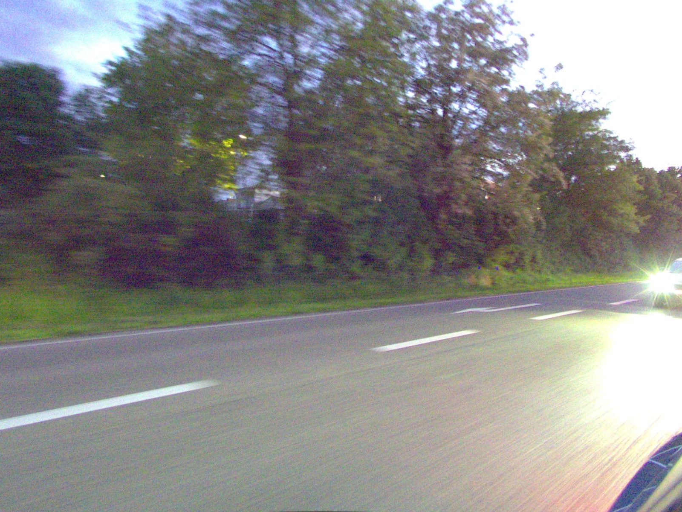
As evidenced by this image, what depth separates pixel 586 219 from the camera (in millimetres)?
35447

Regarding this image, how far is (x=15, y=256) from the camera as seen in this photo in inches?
375

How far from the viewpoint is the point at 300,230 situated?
678 inches

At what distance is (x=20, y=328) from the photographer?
6.97 m

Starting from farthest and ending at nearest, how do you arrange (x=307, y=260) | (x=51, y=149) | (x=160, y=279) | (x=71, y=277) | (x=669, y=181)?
(x=669, y=181), (x=51, y=149), (x=307, y=260), (x=160, y=279), (x=71, y=277)

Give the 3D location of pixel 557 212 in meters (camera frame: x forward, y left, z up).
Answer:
(32.99, -16.43, 3.22)

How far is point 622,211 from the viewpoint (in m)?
35.4

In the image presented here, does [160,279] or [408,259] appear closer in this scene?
[160,279]

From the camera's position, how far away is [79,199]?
1068 cm

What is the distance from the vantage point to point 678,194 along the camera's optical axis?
52.1m

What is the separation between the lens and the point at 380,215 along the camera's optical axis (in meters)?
19.1

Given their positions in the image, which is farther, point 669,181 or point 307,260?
point 669,181

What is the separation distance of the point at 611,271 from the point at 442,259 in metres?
22.4

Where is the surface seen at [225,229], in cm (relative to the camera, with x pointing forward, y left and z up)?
(1313, 365, 79)

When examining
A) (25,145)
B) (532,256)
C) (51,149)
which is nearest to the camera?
(25,145)

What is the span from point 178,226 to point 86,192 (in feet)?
7.99

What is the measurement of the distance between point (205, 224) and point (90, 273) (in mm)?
3287

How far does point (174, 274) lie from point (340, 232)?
7.64 meters

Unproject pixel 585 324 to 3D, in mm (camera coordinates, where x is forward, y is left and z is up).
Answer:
(9833, -5507, -1486)

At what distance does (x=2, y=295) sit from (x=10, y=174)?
18.7 meters

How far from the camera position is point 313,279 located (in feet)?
50.9

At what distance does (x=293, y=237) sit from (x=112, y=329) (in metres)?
8.60

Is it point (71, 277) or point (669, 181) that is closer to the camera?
point (71, 277)
